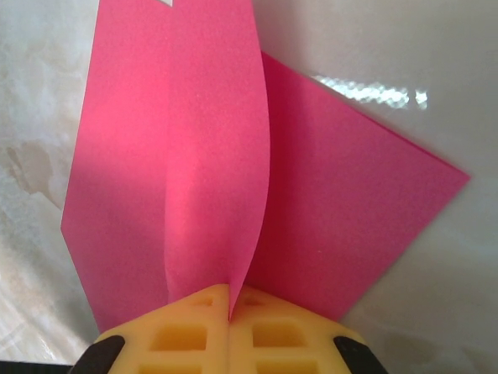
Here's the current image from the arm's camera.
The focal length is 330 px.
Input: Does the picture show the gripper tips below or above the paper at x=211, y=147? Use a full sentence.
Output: In the picture, the gripper tips are below the paper at x=211, y=147.
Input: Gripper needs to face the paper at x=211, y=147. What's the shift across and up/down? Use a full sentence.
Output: Getting the TCP in line with the paper at x=211, y=147 takes 5 mm left and 44 mm up.
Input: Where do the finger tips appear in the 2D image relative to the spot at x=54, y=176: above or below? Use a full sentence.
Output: The finger tips appear below the spot at x=54, y=176 in the 2D image.
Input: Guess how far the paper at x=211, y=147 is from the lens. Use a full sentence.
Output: Relative to the camera, the paper at x=211, y=147 sits at a depth of 78 mm.
